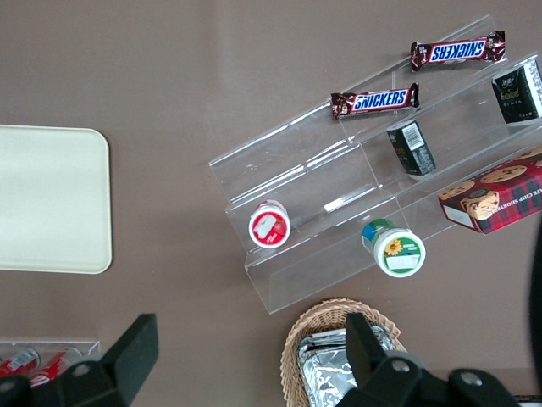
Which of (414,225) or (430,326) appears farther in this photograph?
(430,326)

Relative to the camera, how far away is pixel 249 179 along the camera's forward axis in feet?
1.878

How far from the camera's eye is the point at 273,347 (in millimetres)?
629

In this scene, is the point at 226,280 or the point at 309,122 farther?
the point at 226,280

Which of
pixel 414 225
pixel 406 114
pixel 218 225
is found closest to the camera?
pixel 414 225

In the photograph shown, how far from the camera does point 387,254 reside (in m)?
0.348

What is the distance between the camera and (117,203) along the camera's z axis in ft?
1.929

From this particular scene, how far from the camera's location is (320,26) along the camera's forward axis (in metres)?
0.535

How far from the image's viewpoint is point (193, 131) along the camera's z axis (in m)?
0.564

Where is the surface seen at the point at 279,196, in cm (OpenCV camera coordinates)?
(0.5, -0.8, 57.4)

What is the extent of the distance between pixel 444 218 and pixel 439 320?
218mm

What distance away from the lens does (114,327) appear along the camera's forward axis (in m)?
0.631

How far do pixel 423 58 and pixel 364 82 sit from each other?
8.9cm

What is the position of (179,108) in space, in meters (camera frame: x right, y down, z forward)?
(-0.160, -0.154, 0.559)

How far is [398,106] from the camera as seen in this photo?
515 mm

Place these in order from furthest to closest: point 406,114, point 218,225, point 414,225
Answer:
point 218,225, point 406,114, point 414,225

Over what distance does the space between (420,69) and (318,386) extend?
1.724ft

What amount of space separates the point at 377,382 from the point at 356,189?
49.5 cm

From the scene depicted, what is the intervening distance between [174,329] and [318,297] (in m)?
0.275

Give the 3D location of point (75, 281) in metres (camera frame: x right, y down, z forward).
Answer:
(-0.364, 0.145, 0.615)

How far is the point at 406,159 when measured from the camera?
0.466m

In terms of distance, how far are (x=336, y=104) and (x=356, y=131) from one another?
0.064 metres
